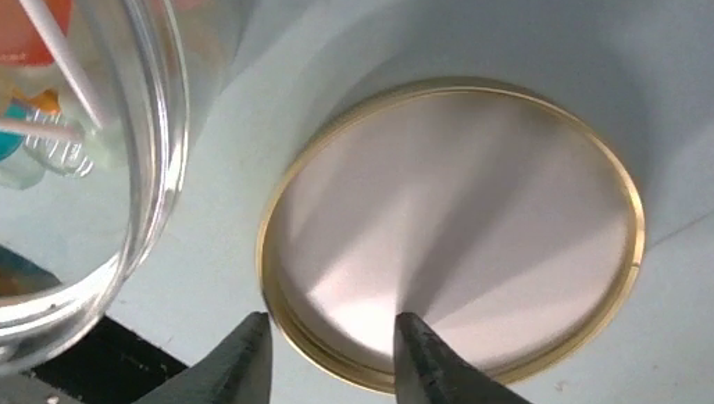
Which of these two is further from the camera: the spot at (x=447, y=233), the spot at (x=15, y=85)?

My answer is the spot at (x=447, y=233).

Quick one: the spot at (x=541, y=67) or the spot at (x=449, y=263), which is farther out from the camera?

The spot at (x=449, y=263) is more distant.

please estimate depth for the spot at (x=218, y=235)
In inches, please.

Looks like 6 inches.

Report the depth value at the spot at (x=685, y=185). In inches, please.

The depth is 5 inches.

